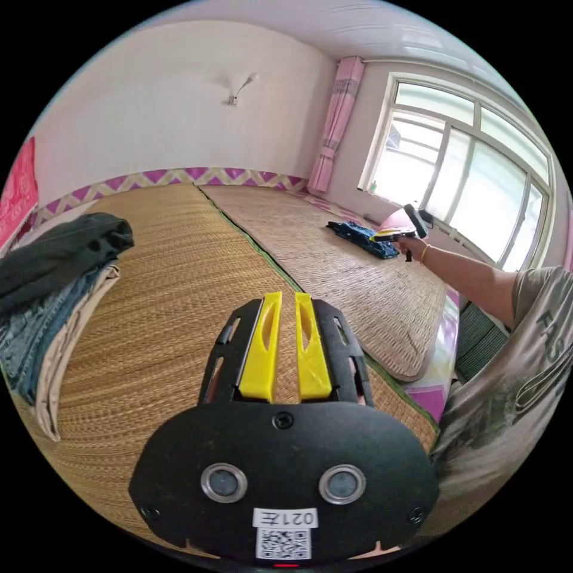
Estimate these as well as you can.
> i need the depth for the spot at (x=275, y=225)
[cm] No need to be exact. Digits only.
97
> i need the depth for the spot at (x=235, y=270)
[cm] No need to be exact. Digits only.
51
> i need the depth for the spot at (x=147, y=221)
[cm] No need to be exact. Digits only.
67
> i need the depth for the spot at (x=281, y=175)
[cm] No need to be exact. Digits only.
247
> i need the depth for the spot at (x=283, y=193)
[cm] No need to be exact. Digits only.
213
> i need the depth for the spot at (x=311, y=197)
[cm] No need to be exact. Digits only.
254
